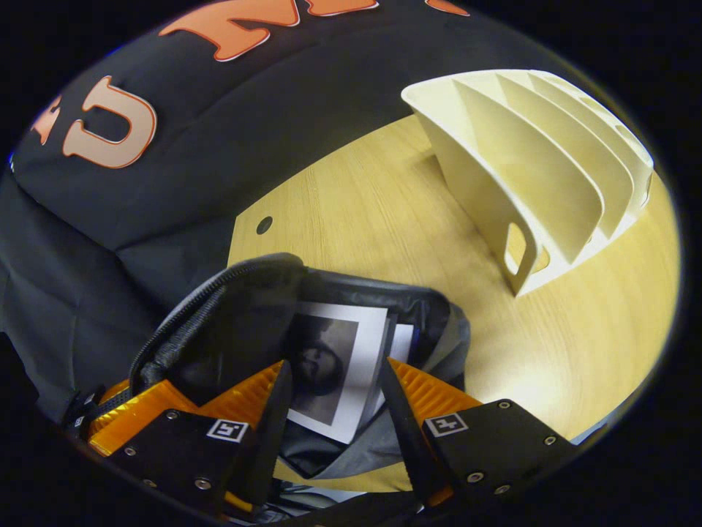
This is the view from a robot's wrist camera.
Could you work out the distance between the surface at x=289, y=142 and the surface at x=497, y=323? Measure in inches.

about 22.6 inches

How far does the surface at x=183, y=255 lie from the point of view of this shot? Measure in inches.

about 21.7 inches

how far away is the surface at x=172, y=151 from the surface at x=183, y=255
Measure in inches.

about 13.5 inches

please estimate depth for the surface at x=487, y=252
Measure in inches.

about 10.2 inches

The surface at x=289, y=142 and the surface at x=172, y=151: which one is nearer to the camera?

the surface at x=172, y=151

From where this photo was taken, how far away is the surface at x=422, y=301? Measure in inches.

about 10.0 inches

